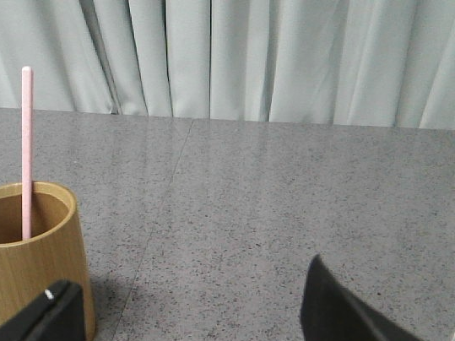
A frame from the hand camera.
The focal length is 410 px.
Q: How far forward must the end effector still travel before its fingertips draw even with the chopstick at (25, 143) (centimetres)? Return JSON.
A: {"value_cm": 20.0}
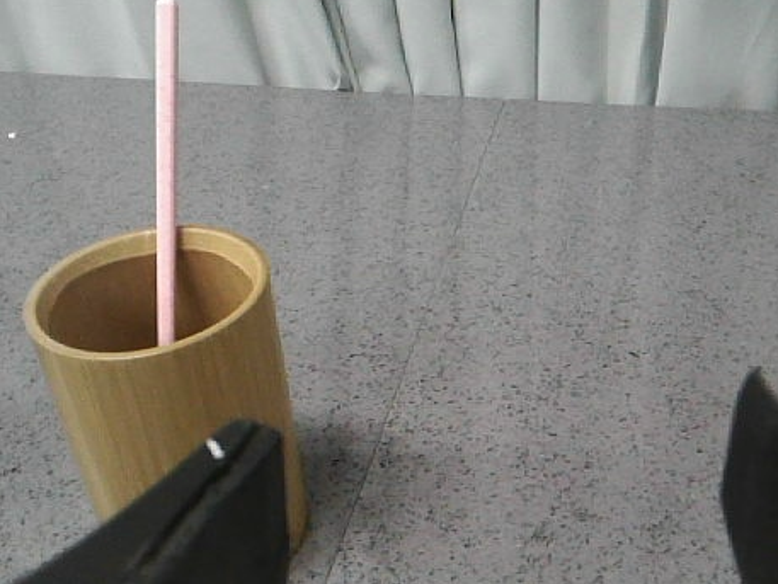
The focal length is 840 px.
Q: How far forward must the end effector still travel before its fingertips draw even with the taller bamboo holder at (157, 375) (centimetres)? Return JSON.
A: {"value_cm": 14.3}
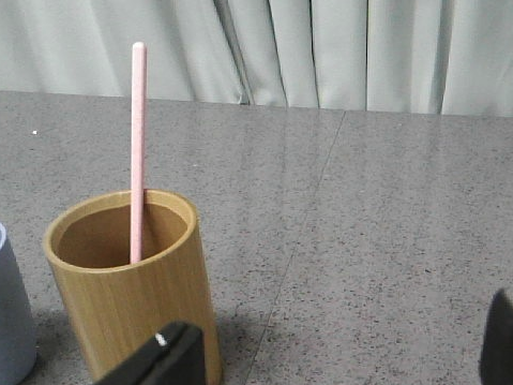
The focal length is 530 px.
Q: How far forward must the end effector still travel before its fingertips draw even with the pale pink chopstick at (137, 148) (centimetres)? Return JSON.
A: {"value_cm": 20.6}
